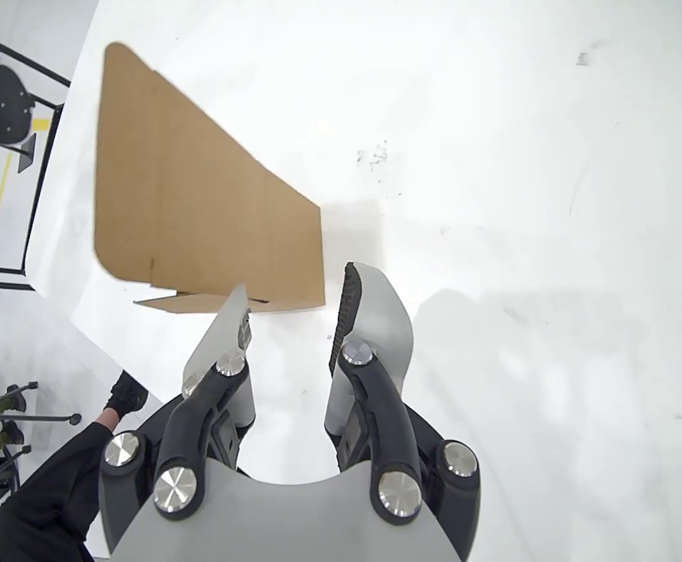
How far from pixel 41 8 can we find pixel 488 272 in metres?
3.707

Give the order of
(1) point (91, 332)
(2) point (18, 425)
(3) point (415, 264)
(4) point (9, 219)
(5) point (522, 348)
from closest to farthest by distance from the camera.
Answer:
(5) point (522, 348) < (3) point (415, 264) < (1) point (91, 332) < (2) point (18, 425) < (4) point (9, 219)

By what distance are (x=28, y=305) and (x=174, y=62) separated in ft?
7.427

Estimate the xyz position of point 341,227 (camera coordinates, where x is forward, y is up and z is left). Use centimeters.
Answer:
(24.1, 4.1, 0.4)

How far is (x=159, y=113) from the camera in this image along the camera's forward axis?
0.330ft

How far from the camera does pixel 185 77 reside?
0.332 metres

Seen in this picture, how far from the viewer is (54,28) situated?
179.3 centimetres

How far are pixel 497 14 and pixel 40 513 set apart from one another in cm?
111.1

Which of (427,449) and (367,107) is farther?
(367,107)

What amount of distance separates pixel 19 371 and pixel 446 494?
266.0 centimetres

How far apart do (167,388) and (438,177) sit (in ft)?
1.047

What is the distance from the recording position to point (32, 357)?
5.153ft

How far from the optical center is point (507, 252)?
7.79 inches

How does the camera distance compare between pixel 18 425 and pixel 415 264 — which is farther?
pixel 18 425

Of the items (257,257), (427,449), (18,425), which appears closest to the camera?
(427,449)

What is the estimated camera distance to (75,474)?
634 mm

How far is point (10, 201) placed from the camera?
187.1 cm

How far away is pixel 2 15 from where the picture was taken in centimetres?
208.0

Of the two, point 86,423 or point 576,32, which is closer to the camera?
point 576,32

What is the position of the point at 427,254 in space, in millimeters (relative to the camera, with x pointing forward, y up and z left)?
(215, 17, -55)

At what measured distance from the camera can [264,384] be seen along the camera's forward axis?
0.253m

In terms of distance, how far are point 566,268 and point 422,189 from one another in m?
0.099

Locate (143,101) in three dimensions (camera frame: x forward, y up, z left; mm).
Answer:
(94, 62, 68)
